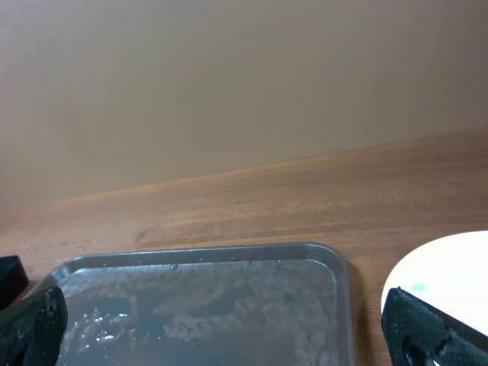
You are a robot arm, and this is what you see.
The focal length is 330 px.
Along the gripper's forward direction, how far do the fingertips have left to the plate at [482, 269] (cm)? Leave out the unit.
15.5
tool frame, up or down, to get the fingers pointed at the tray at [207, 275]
down
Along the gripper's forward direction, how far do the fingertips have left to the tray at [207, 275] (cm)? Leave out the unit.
23.5
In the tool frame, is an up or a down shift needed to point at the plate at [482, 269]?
down
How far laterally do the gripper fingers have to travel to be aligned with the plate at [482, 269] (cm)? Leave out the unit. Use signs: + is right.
22.1
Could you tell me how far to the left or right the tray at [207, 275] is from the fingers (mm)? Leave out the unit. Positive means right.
-21
